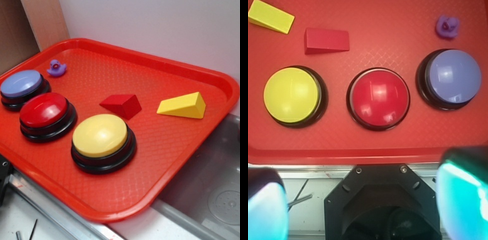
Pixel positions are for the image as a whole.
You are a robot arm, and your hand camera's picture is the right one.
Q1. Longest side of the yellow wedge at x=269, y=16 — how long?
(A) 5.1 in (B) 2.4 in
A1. B

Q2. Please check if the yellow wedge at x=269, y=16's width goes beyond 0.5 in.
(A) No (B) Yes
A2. B

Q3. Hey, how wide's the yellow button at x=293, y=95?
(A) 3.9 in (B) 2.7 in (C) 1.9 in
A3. B

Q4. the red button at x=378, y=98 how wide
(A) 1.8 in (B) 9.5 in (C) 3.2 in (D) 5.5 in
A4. C

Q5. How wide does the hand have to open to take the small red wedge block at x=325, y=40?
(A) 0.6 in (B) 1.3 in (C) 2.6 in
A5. B

